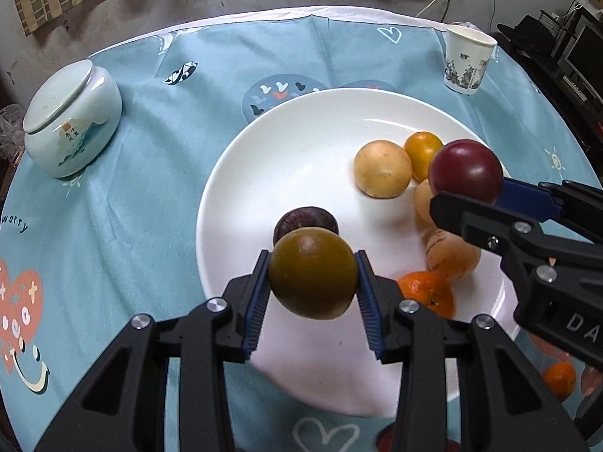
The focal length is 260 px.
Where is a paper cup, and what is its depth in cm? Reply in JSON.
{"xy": [468, 59], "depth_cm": 24.9}
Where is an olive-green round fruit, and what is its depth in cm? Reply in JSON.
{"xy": [312, 273], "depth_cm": 9.5}
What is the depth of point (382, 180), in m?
0.180
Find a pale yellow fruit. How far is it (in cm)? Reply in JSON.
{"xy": [382, 169], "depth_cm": 17.9}
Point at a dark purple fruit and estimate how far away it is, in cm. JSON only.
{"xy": [306, 220], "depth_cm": 16.1}
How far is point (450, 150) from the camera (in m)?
0.111
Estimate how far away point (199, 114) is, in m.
0.238
